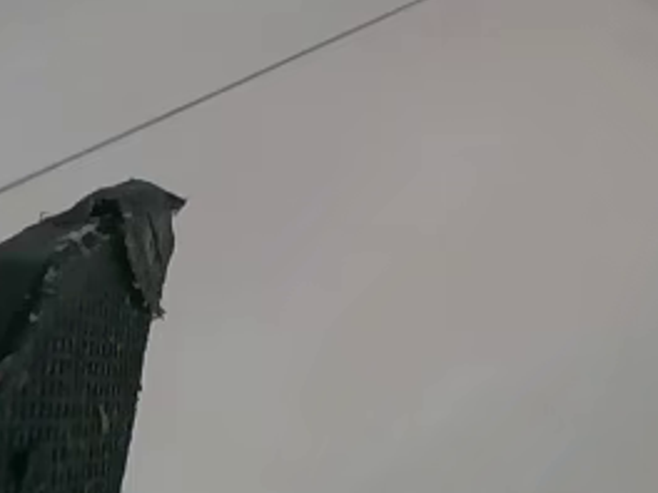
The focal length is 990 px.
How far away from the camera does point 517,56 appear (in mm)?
299

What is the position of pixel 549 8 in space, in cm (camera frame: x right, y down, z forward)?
(7.2, -7.8, 31.2)

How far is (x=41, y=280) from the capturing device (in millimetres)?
78

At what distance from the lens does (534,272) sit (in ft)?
0.778

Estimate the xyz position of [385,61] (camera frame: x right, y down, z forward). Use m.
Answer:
(0.018, -0.060, 0.314)

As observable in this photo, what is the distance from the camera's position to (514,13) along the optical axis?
0.315 m

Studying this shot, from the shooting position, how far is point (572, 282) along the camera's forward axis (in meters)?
0.232

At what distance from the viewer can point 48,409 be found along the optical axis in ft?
0.251

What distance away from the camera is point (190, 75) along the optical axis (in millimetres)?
336

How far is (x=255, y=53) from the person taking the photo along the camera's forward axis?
336 millimetres

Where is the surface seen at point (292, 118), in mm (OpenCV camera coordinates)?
(-11, -40, 306)

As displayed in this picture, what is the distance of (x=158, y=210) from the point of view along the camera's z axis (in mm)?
105
